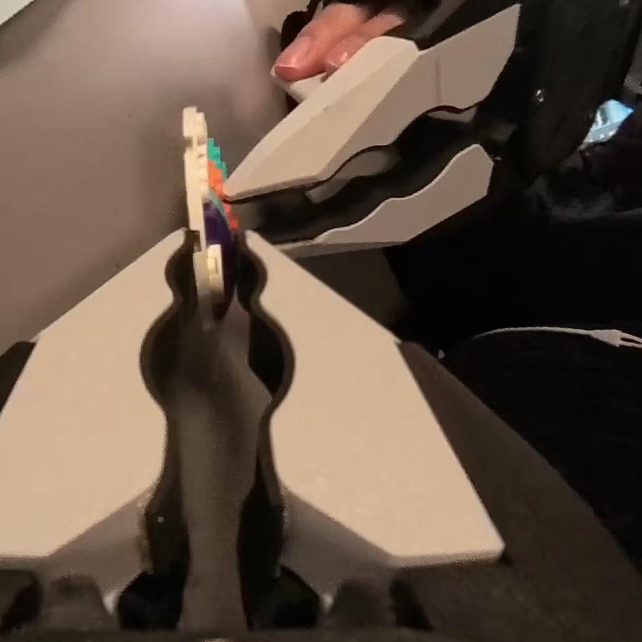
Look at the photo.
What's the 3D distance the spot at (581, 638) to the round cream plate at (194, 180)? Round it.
11 centimeters
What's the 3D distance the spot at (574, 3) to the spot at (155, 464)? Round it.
19 centimeters
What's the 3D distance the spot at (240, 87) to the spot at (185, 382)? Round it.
14 centimeters
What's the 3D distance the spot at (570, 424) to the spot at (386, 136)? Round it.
14 centimeters
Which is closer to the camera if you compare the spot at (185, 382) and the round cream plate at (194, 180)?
the round cream plate at (194, 180)
